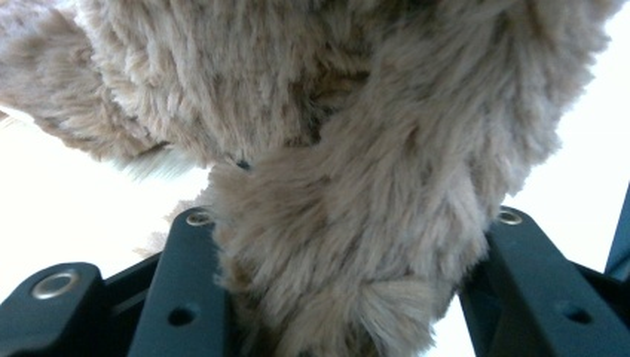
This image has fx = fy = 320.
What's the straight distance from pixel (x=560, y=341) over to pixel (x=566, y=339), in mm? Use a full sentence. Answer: The 3D distance between pixel (x=560, y=341) and pixel (x=566, y=339) comes to 1 millimetre.
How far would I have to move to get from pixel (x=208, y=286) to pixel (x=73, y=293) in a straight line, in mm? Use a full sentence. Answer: Measured in 3D, the distance from pixel (x=208, y=286) to pixel (x=73, y=293) is 24 millimetres.
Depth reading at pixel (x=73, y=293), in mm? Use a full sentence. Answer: Pixel (x=73, y=293) is at a depth of 57 millimetres.
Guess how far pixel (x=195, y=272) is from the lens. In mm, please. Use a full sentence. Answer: Pixel (x=195, y=272) has a depth from the camera of 61 millimetres.
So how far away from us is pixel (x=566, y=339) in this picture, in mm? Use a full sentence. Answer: In this image, the depth of pixel (x=566, y=339) is roughly 47 millimetres.
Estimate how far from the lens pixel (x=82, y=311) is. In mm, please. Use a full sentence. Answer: The estimated depth of pixel (x=82, y=311) from the camera is 55 millimetres.
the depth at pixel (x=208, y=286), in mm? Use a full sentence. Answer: The distance from the camera to pixel (x=208, y=286) is 59 millimetres.
